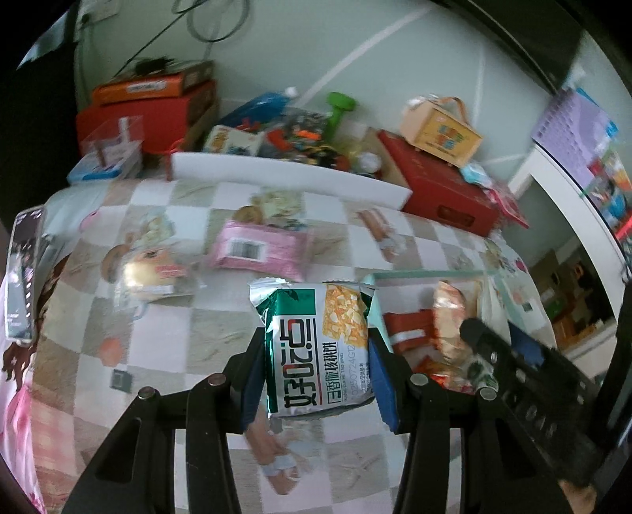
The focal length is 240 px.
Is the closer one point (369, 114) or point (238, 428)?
point (238, 428)

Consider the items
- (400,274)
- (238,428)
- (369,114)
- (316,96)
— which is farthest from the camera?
(369,114)

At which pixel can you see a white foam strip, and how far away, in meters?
[287, 178], 0.358 meters

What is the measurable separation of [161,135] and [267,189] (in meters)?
0.277

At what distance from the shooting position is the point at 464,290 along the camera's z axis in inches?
13.64

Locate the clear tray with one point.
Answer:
[427,274]

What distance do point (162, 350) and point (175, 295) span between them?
0.059m

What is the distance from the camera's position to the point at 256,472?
0.151 m

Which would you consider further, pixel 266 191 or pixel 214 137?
pixel 214 137

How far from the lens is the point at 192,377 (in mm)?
182

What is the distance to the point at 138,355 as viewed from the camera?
0.174m

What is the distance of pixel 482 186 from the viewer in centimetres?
57.3

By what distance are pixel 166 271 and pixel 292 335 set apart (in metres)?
0.153

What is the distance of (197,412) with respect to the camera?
0.059 m

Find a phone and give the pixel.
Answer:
[22, 272]

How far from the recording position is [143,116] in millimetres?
308

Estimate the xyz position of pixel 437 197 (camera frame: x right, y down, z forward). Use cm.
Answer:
(27.5, -16.7, 47.9)

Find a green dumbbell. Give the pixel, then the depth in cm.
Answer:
(337, 109), 49.5 cm

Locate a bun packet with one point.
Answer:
(150,272)

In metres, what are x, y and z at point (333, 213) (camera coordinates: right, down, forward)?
(0.027, -0.084, 0.341)

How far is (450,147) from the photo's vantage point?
52.9cm

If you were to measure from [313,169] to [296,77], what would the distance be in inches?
13.38

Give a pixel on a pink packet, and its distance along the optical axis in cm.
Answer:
(258, 251), 24.1 cm
